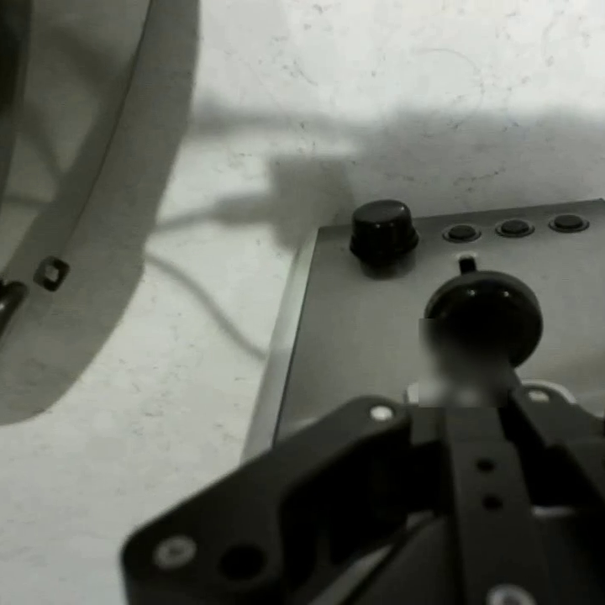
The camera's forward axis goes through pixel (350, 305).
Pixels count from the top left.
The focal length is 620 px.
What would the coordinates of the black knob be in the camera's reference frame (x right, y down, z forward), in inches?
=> (0.5, -1.2, 9.8)
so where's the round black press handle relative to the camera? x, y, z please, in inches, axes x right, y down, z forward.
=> (1.5, 0.0, 6.6)
